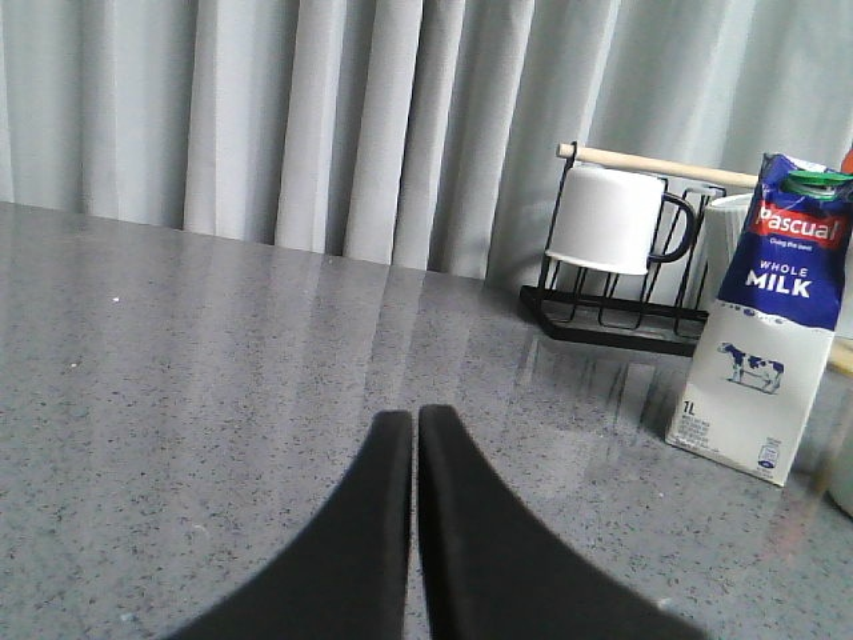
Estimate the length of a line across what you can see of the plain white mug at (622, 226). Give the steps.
Physical span ≈ 9.0 cm
Edge pixels: (613, 273), (634, 174)
Span in pixels = √((634 − 613)² + (273 − 174)²) = 101 px
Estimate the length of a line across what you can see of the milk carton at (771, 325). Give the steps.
Physical span ≈ 19.8 cm
Edge pixels: (724, 463), (825, 171)
Span in pixels = √((825 − 724)² + (463 − 171)²) = 309 px
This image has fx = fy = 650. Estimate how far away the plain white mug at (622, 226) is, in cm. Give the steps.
Distance = focal length × physical span / span in pixels = 650 × 9.0 / 101 = 57.9 cm
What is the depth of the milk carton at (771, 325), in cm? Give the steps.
Distance = focal length × physical span / span in pixels = 650 × 19.8 / 309 = 41.7 cm
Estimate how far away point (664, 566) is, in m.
0.33
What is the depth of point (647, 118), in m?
0.77
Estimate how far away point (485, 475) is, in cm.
8.9
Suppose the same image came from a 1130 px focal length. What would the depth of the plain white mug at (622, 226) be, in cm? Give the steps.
Distance = focal length × physical span / span in pixels = 1130 × 9.0 / 101 = 100.7 cm
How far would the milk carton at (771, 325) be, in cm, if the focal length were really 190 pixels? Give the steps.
Distance = focal length × physical span / span in pixels = 190 × 19.8 / 309 = 12.2 cm
